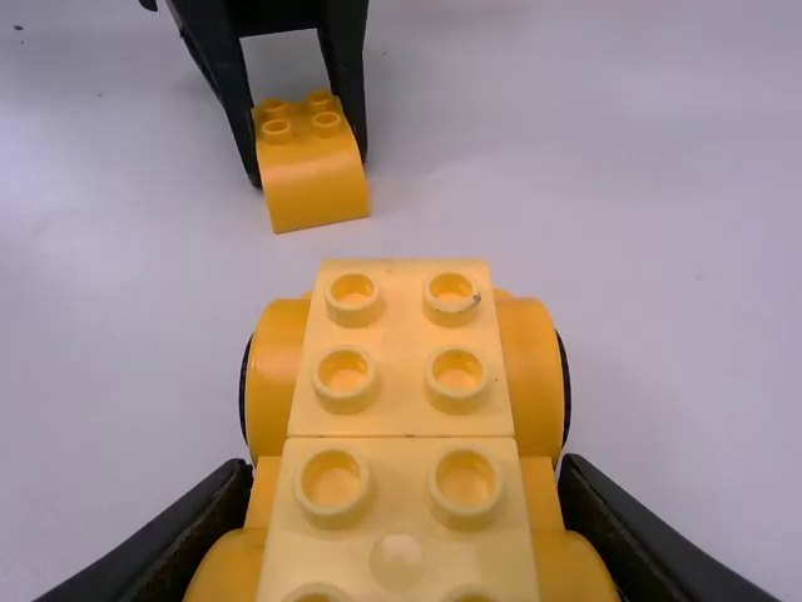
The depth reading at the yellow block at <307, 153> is 155 mm.
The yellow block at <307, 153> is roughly 31 mm across.
